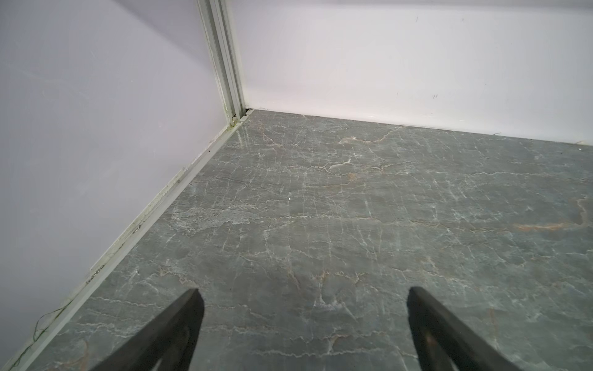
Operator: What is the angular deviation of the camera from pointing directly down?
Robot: roughly 46°
